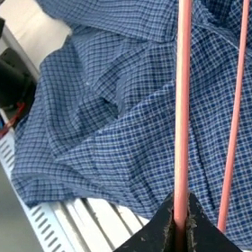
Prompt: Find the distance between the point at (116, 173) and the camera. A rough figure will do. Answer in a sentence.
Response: I'd say 36 cm.

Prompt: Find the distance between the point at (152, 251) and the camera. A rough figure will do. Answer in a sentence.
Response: I'd say 8 cm.

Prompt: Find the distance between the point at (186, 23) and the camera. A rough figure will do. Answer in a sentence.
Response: I'd say 12 cm.

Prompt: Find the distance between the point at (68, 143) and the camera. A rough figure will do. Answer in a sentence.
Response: I'd say 45 cm.

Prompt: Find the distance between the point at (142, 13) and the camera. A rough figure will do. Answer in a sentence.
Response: I'd say 42 cm.

